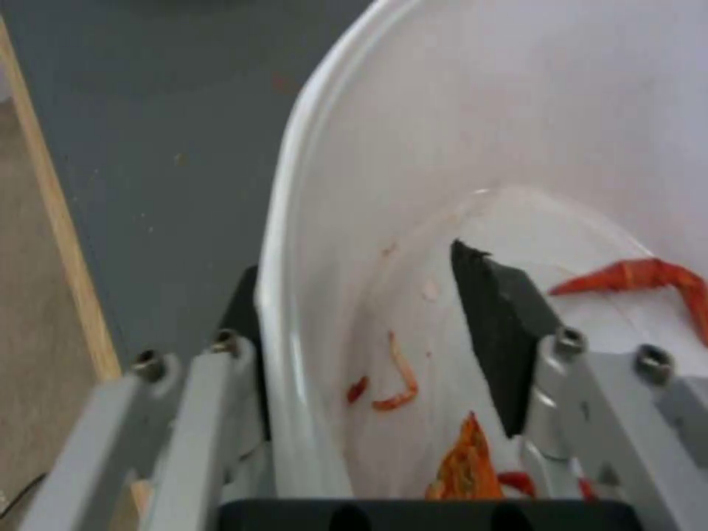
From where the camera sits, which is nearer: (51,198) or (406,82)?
(406,82)

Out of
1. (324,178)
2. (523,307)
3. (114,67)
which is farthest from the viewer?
(114,67)

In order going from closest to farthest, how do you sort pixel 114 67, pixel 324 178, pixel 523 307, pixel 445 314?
pixel 523 307, pixel 324 178, pixel 445 314, pixel 114 67

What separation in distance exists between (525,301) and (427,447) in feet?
0.245

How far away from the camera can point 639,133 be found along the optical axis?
0.174 m

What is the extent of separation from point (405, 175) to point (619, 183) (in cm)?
11.2

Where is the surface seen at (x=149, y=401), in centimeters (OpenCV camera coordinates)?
(-4.5, 2.2, 7.8)

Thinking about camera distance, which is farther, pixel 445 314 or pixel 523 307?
pixel 445 314

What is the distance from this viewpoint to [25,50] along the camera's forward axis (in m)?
0.215

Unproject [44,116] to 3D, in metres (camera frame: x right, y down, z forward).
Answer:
(-0.172, -0.062, 0.199)

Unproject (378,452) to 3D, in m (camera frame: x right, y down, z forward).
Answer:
(0.010, 0.059, 0.149)

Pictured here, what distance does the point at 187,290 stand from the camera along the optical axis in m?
0.175

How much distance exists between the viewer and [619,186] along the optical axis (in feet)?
0.600

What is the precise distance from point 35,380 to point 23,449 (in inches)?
4.48

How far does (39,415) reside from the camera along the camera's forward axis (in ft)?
2.621

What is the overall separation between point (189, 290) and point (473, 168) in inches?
5.97

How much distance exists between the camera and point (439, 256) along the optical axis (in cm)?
18.1

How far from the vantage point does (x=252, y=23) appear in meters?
0.250

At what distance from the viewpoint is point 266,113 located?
0.730ft

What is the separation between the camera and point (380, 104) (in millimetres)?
148

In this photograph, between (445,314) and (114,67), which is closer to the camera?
(445,314)

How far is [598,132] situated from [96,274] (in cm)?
24.9

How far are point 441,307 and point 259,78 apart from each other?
0.525ft
